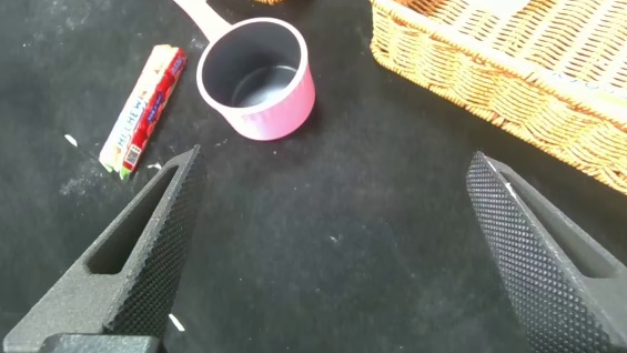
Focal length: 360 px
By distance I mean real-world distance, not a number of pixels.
Question: Find the distance between point 297,329 and point 242,162. A rough figure will do.
Answer: 140 millimeters

Question: point 393,177 further than 100 millimeters from cam
Answer: yes

Question: Depth-wise, which is further back, point 53,240 or point 297,329?
Answer: point 53,240

Question: Has point 301,108 got more than 190 millimeters of space between it and the camera?
Answer: yes

Question: Is point 242,162 farther from the camera than point 9,38?
Answer: no

Question: Please give distance of point 444,134 from point 53,240. A rough figure will do.
Answer: 347 millimeters

Question: Guess how far point 444,134 is from the lens. A rough figure will do.
Answer: 279 millimeters

